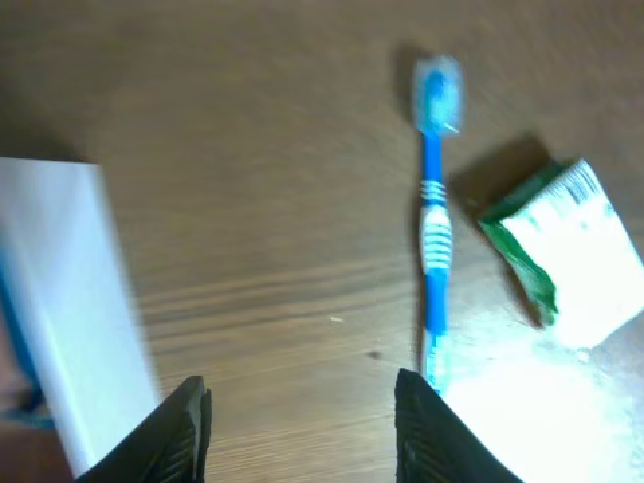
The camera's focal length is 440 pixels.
Find the difference in distance from the camera, the spot at pixel (12, 321) versus the spot at pixel (75, 330). In mm, please. Leave out the unit.
63
What's the distance to the spot at pixel (298, 222) from the camera position in mm? Leave out the unit.
242
What's the depth to the spot at pixel (243, 346) in mm? Leave out the unit.
250
